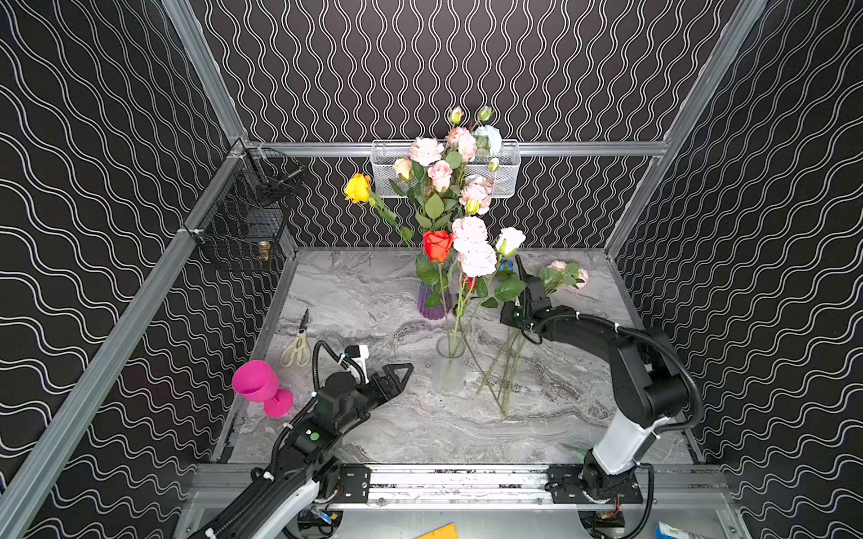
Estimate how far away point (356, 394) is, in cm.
62.3
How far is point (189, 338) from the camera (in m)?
0.749
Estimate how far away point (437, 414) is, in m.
0.860
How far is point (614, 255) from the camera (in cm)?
125.1
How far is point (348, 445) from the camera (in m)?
0.815
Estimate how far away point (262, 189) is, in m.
0.949
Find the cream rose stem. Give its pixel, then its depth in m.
(403, 167), 0.809 m
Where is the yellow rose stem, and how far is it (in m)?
(357, 186), 0.777 m
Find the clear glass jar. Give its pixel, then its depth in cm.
(449, 360), 81.5 cm
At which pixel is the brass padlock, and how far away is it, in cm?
(264, 245), 82.4 cm
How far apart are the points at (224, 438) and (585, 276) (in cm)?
113.6
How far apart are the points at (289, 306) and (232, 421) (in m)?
0.353
